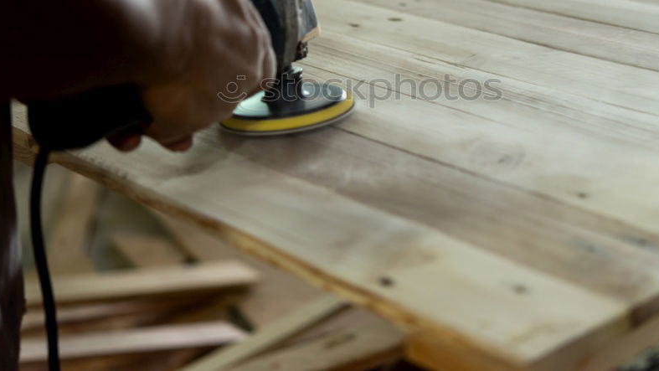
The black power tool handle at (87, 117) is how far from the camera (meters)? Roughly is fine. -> I'd say 1.24m.
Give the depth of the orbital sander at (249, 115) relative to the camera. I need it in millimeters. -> I'd estimate 1387mm.
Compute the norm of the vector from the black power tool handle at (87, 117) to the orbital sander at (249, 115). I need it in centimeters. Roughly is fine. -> That's roughly 19cm.
